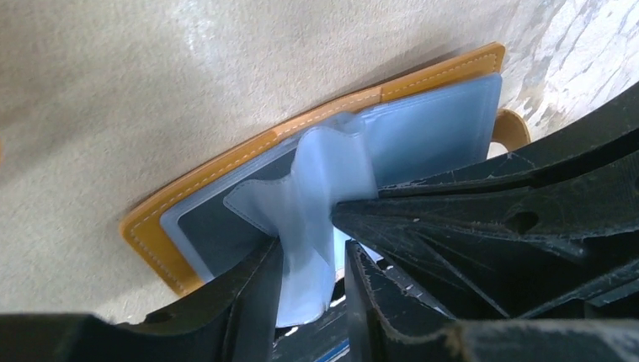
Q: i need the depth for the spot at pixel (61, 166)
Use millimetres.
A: Approximately 96 millimetres.
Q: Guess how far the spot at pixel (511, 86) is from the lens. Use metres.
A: Close to 0.201 metres.
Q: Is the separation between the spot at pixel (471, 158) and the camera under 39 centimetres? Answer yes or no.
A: yes
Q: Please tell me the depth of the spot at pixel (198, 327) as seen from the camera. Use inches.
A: Depth: 2.5 inches.
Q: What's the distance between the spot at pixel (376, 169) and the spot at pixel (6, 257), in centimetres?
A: It comes to 12.6 centimetres.
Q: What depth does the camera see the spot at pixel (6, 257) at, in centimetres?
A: Depth: 10.1 centimetres.
